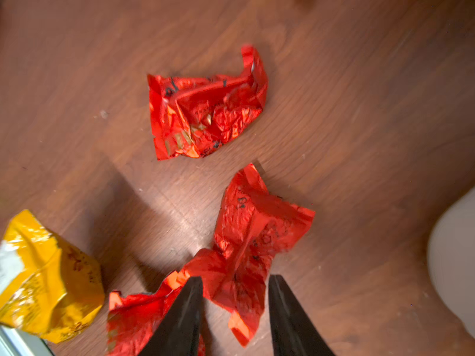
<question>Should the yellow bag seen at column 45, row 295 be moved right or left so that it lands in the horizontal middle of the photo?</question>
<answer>right</answer>
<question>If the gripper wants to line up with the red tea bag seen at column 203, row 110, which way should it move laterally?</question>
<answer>left</answer>
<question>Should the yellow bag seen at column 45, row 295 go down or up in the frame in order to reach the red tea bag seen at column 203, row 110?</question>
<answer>up</answer>
